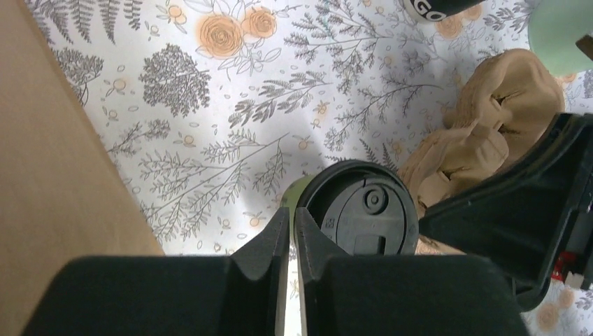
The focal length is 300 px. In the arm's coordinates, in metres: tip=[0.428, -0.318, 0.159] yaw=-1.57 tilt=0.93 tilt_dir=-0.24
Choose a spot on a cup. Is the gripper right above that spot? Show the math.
Cup: at (561, 20)
Going straight down, the gripper lands at: (249, 193)
Error right in the picture ≈ 0.361 m
Error up in the picture ≈ 0.201 m
Picture right, in the arm's axes = (cos(yaw), sin(yaw)) = (cos(-1.57), sin(-1.57)) = (0.001, -1.000)
Picture up, in the arm's axes = (-sin(yaw), cos(yaw)) = (1.000, 0.001)
Move = error right * picture right + error up * picture up = 0.361 * (0.001, -1.000) + 0.201 * (1.000, 0.001) = (0.201, -0.361) m
New position = tip + move = (0.428, -0.318) + (0.201, -0.361) = (0.629, -0.679) m
Distance to move = sqrt(0.201^2 + (-0.361)^2) = 0.413 m
Lined up (within 0.02 m)? 0.413 >= 0.02, so no
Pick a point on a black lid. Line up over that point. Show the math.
Black lid: at (354, 199)
Going straight down, the gripper lands at: (249, 193)
Error right in the picture ≈ 0.044 m
Error up in the picture ≈ 0.003 m
Picture right, in the arm's axes = (cos(yaw), sin(yaw)) = (cos(-1.57), sin(-1.57)) = (0.001, -1.000)
Picture up, in the arm's axes = (-sin(yaw), cos(yaw)) = (1.000, 0.001)
Move = error right * picture right + error up * picture up = 0.044 * (0.001, -1.000) + 0.003 * (1.000, 0.001) = (0.003, -0.044) m
New position = tip + move = (0.428, -0.318) + (0.003, -0.044) = (0.431, -0.362) m
Distance to move = sqrt(0.003^2 + (-0.044)^2) = 0.044 m
Lined up to begin with (within 0.02 m)? 0.044 >= 0.02, so no
